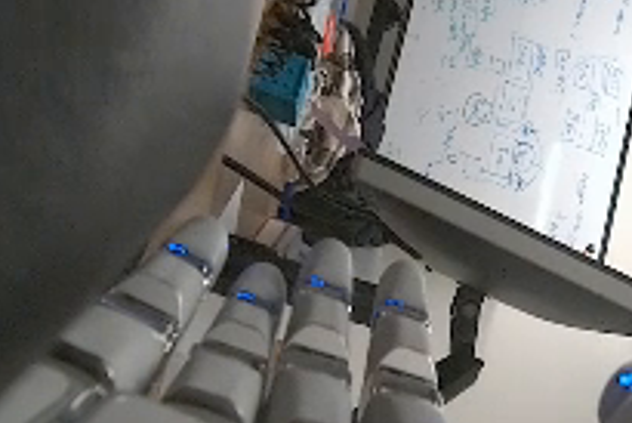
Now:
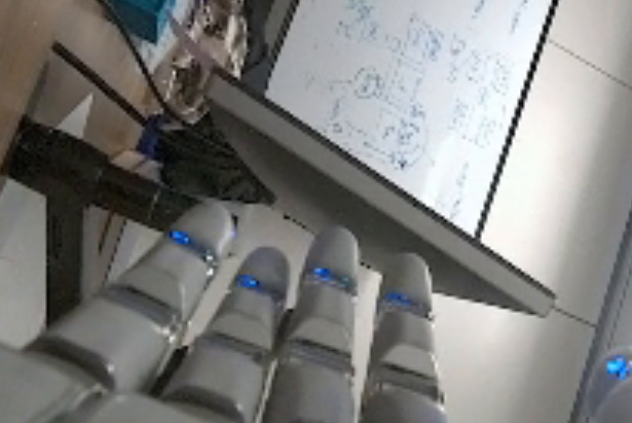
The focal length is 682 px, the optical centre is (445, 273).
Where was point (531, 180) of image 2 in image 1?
out of view
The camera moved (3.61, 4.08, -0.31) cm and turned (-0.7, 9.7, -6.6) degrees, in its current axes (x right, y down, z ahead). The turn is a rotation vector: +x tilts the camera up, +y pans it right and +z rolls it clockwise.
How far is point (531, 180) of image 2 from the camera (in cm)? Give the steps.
Match in image 1: out of view, so can't triangulate
Depth by eye ≈ 259.2 cm
